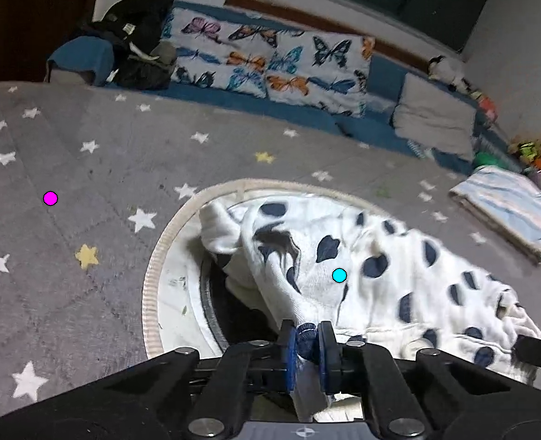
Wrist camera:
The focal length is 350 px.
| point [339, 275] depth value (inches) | 8.5 |
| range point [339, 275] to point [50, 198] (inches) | 9.9 |
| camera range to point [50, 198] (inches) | 10.3 |
